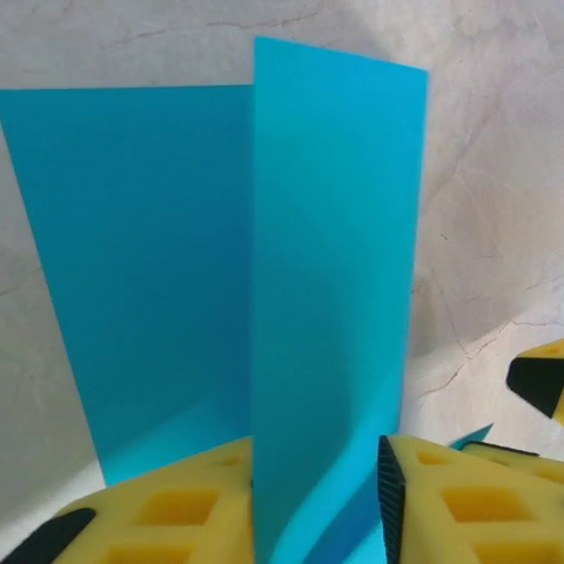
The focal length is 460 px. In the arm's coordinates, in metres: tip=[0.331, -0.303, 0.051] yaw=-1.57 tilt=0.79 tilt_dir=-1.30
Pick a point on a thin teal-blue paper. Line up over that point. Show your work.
Thin teal-blue paper: at (134, 175)
Going straight down, the gripper lands at: (246, 407)
Gap right in the picture ≈ -0.021 m
Gap up in the picture ≈ 0.055 m
Picture right, in the arm's axes = (cos(yaw), sin(yaw)) = (cos(-1.57), sin(-1.57)) = (0.001, -1.000)
Picture up, in the arm's axes = (-sin(yaw), cos(yaw)) = (1.000, 0.001)
Move = gap right × picture right + gap up × picture up = -0.021 × (0.001, -1.000) + 0.055 × (1.000, 0.001) = (0.055, 0.021) m
Goal = tip + move = (0.331, -0.303) + (0.055, 0.021) = (0.386, -0.282) m
Length of the move = √(0.055² + 0.021²) = 0.059 m
Already lined up (within 0.02 m)? 0.059 ≥ 0.02, so no
